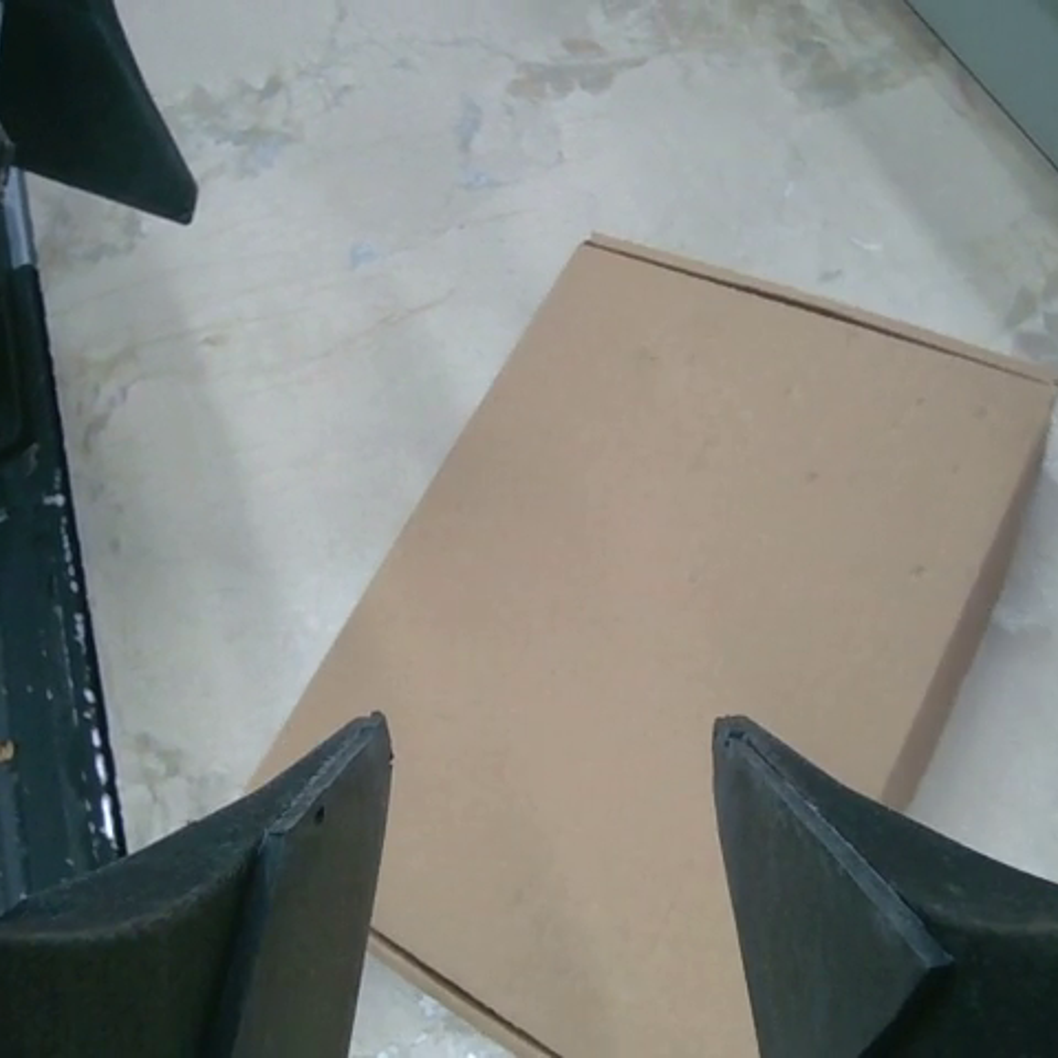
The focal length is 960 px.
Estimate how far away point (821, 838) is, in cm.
9.1
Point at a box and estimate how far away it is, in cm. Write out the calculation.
Location: (706, 541)
Edge pixels: (450, 1004), (866, 315)
Size in the image = sqrt((866 - 450)^2 + (1004 - 315)^2) = 805 px
Physical size ≈ 26.1 cm
Distance = focal length * physical size / size in the image = 960 * 26.1 / 805 = 31.1 cm
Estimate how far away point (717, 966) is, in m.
0.266
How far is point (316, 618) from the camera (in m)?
0.414
